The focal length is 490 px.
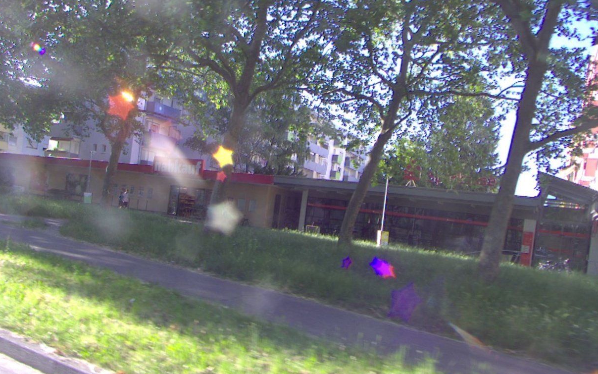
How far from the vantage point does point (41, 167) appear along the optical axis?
1904 inches

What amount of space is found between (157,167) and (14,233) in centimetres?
2638

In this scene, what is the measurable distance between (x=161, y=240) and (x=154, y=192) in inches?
1197

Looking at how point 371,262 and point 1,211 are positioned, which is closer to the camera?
point 371,262

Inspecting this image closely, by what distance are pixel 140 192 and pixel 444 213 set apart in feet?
83.6

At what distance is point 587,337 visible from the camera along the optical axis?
6.84 metres

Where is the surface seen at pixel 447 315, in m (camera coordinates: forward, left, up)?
(7.54, -2.29, -1.91)

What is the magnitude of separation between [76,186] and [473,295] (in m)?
44.2

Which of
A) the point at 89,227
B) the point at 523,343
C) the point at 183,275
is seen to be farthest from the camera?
the point at 89,227

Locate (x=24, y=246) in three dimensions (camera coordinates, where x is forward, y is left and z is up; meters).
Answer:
(9.83, 5.68, -1.18)

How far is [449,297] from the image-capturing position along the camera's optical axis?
8.78m

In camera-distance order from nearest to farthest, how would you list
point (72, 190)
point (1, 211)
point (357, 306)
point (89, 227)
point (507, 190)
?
point (357, 306) < point (507, 190) < point (89, 227) < point (1, 211) < point (72, 190)

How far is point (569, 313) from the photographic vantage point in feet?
25.9

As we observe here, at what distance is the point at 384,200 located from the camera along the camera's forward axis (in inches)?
1268

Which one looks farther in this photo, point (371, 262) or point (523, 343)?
point (371, 262)

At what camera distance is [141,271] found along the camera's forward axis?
355 inches

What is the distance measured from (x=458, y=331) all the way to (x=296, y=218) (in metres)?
33.7

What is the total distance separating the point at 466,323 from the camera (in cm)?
719

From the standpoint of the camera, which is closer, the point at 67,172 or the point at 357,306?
the point at 357,306

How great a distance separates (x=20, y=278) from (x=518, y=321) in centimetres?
719

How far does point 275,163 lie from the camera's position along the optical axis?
49.1m

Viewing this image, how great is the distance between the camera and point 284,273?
9.38 meters

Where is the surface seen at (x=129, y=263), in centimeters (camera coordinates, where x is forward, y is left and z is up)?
(982, 348, -150)
